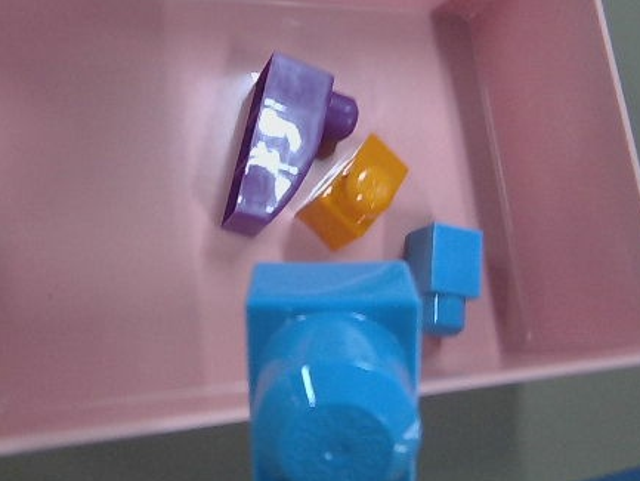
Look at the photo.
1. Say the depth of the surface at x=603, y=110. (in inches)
15.2 inches.
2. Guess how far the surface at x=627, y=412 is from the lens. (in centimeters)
44.5 centimeters.
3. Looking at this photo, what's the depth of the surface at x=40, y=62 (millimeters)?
361 millimeters.
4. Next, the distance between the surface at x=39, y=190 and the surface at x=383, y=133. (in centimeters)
20.7 centimeters.
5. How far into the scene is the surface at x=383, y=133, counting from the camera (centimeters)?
43.0 centimeters.
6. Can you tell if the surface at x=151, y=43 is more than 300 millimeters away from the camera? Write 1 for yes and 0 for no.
1
